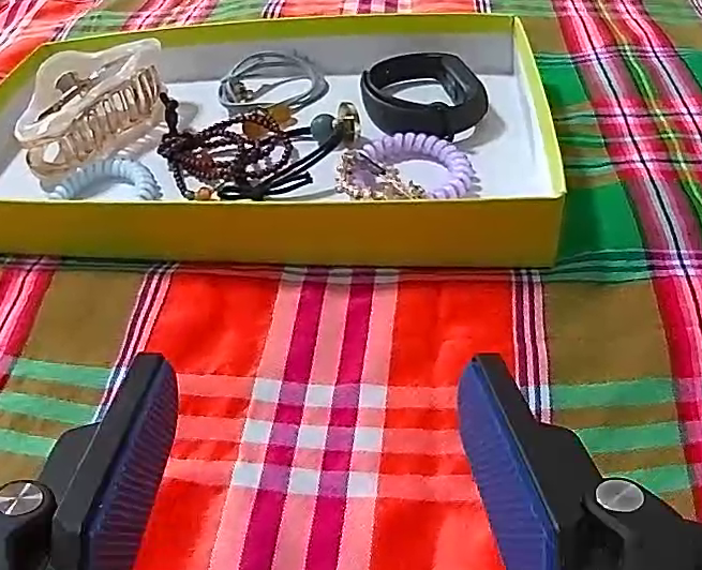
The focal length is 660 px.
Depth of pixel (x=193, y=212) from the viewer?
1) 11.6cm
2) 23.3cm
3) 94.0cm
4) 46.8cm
2) 23.3cm

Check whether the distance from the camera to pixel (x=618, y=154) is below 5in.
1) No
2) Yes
1) No

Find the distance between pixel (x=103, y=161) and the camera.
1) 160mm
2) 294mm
2) 294mm

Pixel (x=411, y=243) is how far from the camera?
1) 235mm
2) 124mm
1) 235mm

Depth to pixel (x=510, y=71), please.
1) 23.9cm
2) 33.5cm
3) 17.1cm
2) 33.5cm

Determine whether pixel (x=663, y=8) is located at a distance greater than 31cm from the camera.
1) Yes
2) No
1) Yes

